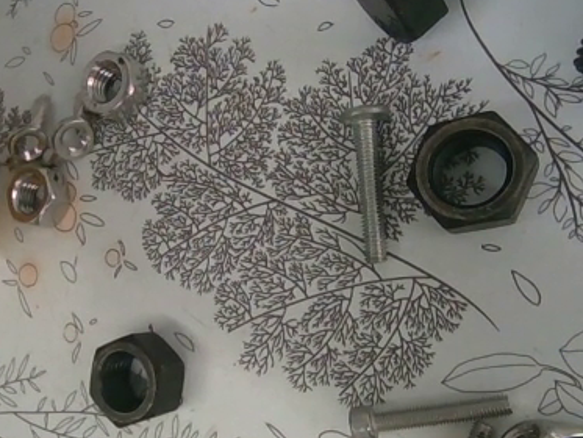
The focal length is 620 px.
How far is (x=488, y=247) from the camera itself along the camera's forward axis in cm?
14.5

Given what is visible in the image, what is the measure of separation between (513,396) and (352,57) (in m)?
0.090

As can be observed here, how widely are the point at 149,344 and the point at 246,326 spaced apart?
0.027 m

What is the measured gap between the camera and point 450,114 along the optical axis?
152 mm

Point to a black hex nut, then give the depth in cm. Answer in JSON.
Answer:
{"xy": [135, 376], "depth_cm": 17.4}

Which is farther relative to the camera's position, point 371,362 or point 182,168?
point 182,168

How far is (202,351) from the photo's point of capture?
168 mm

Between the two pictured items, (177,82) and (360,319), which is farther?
(177,82)

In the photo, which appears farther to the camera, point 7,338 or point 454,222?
point 7,338

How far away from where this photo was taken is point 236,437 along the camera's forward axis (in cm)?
16.2

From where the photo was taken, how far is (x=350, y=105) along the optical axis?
0.528 ft

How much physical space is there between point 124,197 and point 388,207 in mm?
80

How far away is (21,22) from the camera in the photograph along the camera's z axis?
208 millimetres

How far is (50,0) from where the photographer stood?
204 mm

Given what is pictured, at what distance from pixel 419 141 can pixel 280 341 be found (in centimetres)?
6.1

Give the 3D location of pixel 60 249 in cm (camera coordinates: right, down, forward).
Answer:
(-7.5, 1.0, 19.2)

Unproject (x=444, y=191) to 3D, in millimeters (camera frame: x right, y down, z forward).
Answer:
(35, -6, 148)

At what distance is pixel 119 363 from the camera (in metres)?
0.169
